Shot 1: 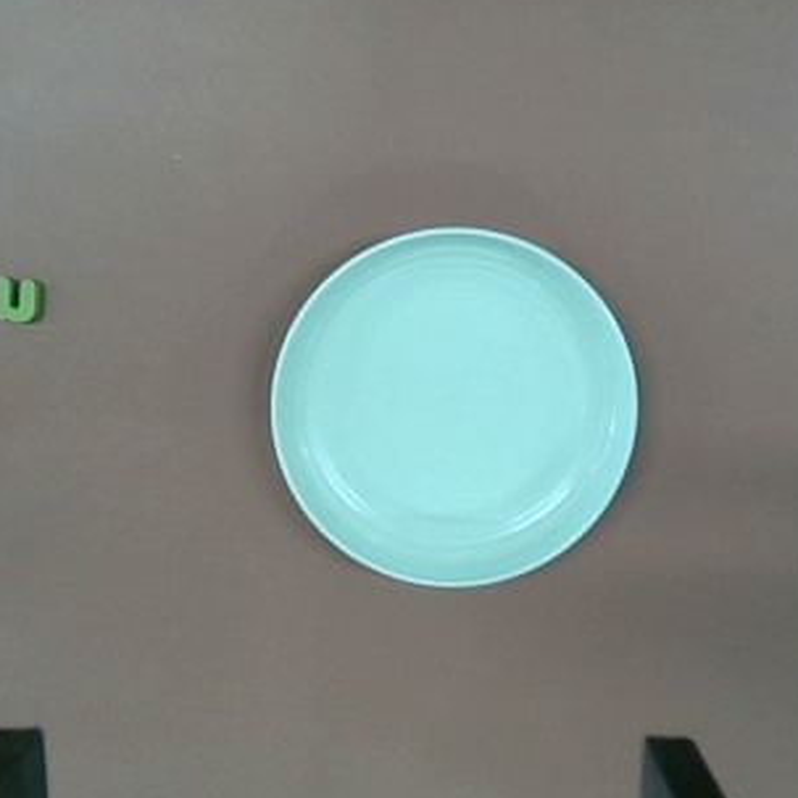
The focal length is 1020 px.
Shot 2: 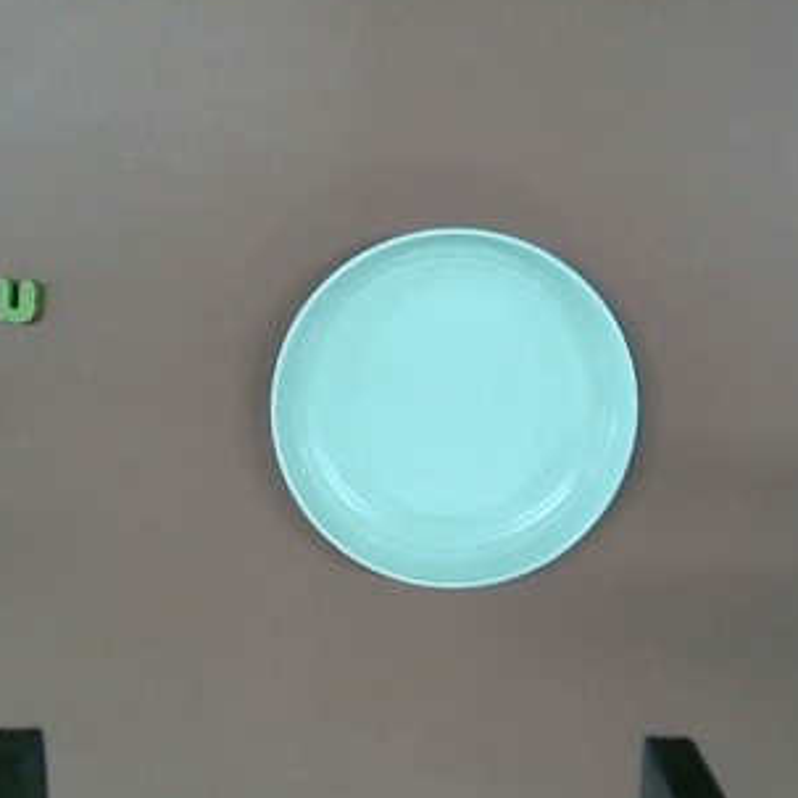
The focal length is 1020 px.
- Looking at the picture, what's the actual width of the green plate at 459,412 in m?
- 0.200 m
